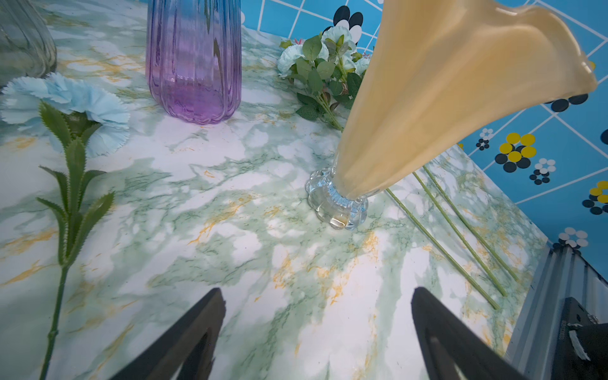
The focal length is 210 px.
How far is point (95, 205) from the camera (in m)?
0.16
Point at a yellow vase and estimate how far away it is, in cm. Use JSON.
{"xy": [469, 61], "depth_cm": 12.1}
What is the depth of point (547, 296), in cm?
37.0
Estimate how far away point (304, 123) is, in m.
0.38
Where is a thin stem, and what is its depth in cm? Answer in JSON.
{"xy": [454, 211], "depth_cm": 41.0}
